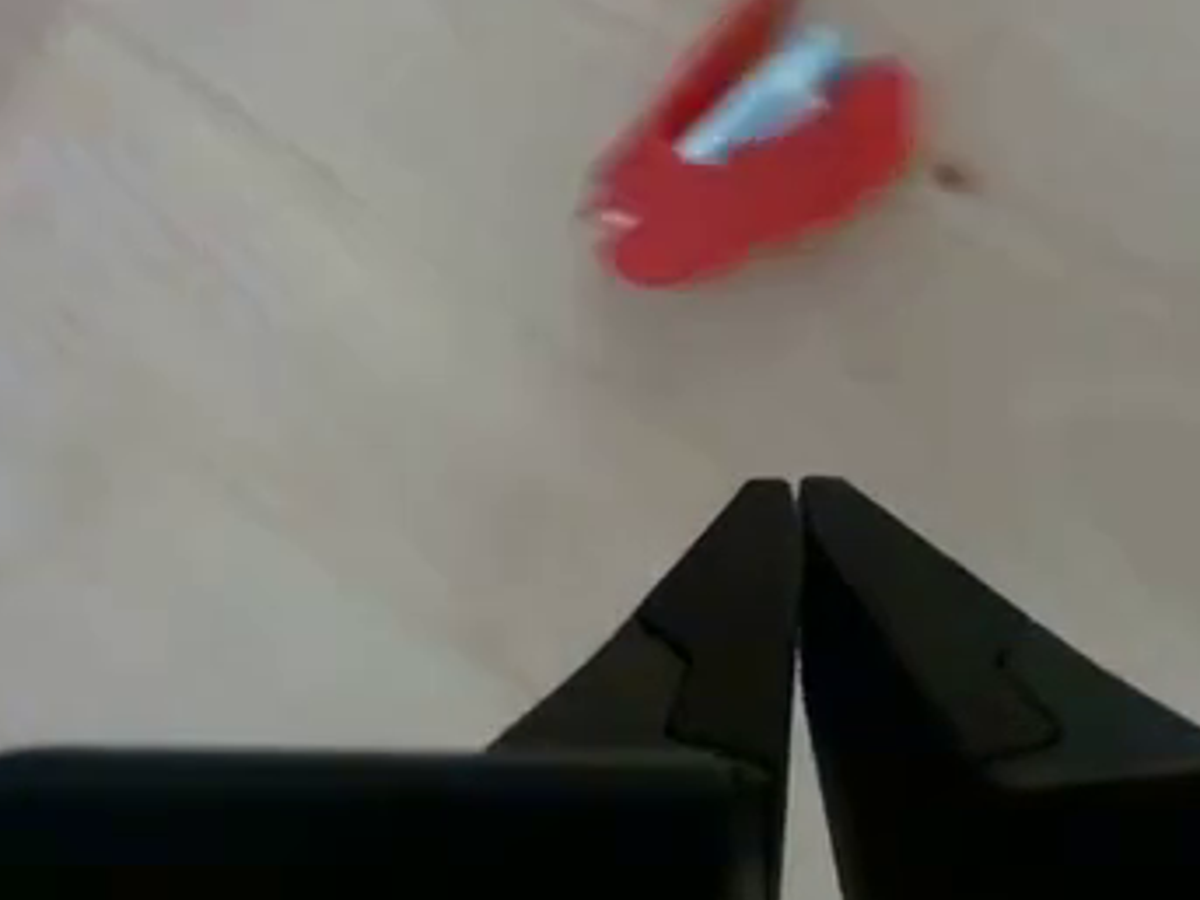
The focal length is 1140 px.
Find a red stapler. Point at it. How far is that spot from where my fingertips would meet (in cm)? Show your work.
Where the fingertips would meet: pixel (787, 529), depth ≈ 11.0 cm
Red stapler: pixel (757, 162), depth ≈ 13.1 cm
Forward = object depth − fingertip depth = 13.1 − 11.0 = 2.1 cm
Right of the fingertips ≈ -0.1 cm
Down from the fingertips ≈ -3.8 cm
Straight-line distance = √(forward² + right² + down²) = √(2.1² + (-0.1)² + (-3.8)²) = 4.3 cm
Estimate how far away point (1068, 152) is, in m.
0.136
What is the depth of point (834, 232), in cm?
14.2
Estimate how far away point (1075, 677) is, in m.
0.066
